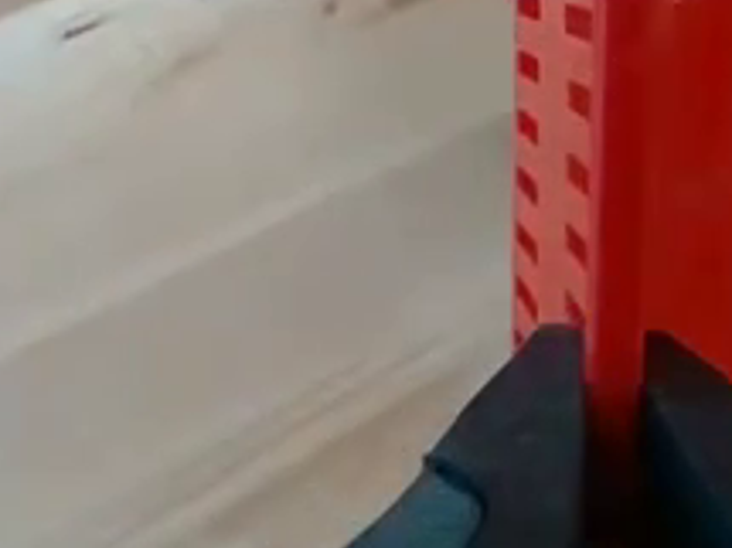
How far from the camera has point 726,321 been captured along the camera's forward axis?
0.19 m

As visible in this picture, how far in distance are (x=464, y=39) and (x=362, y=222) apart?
70mm

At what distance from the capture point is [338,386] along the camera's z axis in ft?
1.07

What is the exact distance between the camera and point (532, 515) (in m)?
0.07

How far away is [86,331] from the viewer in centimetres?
31.7

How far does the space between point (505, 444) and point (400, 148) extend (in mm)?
268

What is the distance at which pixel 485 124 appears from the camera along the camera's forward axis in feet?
1.14

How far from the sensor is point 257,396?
1.056 feet

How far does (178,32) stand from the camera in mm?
335

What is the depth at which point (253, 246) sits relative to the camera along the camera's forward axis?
0.33 meters

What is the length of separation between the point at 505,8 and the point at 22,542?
8.33 inches

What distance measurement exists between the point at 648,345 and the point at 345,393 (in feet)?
0.77

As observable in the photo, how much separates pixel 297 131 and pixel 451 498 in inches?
10.76

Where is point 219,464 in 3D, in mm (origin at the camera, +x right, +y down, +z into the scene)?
(-39, 52, 317)

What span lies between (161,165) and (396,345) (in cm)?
8.6

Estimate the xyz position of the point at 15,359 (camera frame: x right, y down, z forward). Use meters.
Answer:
(-0.092, 0.022, 0.313)

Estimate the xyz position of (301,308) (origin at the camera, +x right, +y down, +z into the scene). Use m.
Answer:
(-0.018, 0.009, 0.328)

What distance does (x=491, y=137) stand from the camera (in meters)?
0.35
